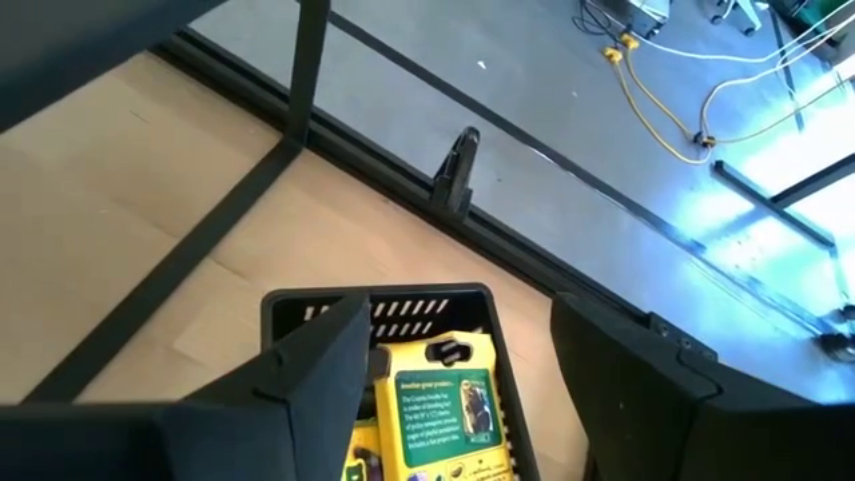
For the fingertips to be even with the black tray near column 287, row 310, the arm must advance 3 inches.
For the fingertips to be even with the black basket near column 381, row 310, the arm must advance 4 inches.
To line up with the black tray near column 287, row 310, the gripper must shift left.
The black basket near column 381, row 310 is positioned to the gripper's left.
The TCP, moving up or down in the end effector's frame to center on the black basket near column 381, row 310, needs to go 2 inches down.
